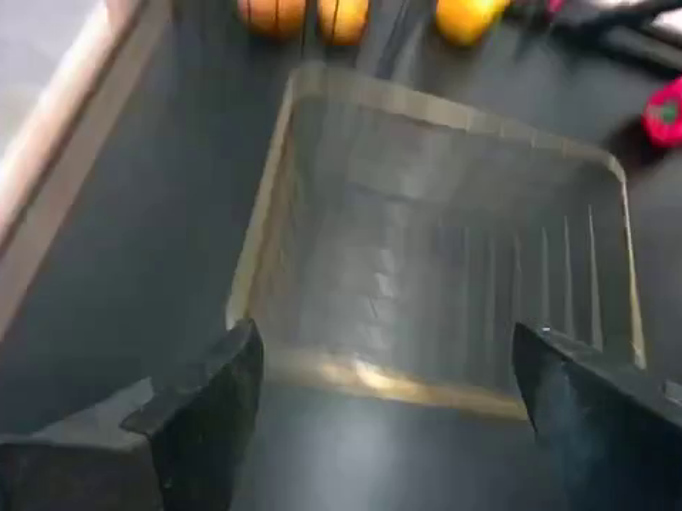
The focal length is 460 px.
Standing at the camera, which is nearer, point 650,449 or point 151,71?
point 650,449

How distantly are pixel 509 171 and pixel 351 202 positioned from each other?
18.9cm

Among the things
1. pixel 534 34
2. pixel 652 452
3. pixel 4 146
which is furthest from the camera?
pixel 534 34

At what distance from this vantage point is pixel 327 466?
14.41 inches

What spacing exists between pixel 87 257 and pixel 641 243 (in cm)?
56.7

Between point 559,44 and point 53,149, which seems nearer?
point 53,149

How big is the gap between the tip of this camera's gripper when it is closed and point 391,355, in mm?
309

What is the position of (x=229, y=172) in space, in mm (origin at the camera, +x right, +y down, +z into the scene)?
(-106, -79, 441)

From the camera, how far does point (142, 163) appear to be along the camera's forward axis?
428 mm

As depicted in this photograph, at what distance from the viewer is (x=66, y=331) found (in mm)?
366

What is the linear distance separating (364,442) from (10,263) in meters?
0.323

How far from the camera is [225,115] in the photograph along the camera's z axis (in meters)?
0.462

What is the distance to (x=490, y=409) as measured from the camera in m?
0.405

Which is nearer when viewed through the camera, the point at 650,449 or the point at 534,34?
the point at 650,449

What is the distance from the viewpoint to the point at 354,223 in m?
0.448

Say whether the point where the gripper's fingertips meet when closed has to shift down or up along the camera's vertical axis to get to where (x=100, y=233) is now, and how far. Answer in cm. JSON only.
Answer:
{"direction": "up", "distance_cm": 3.9}

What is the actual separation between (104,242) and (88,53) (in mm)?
193

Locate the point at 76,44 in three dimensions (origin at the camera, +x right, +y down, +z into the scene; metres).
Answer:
(-0.275, -0.219, 0.480)

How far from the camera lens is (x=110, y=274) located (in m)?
0.388

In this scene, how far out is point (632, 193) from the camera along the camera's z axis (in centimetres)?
53.5

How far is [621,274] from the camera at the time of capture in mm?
474

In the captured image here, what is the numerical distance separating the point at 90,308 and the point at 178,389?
0.354 m

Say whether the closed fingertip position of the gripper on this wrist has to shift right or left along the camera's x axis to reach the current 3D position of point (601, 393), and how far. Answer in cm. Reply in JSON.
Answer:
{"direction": "right", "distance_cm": 3.1}

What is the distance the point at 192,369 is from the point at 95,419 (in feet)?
0.062

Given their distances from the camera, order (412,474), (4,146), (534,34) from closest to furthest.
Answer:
(412,474), (4,146), (534,34)

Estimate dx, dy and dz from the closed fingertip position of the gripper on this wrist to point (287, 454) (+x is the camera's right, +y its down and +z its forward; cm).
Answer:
(-5.4, 13.8, 25.5)

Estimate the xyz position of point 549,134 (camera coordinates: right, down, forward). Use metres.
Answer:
(0.246, -0.144, 0.539)
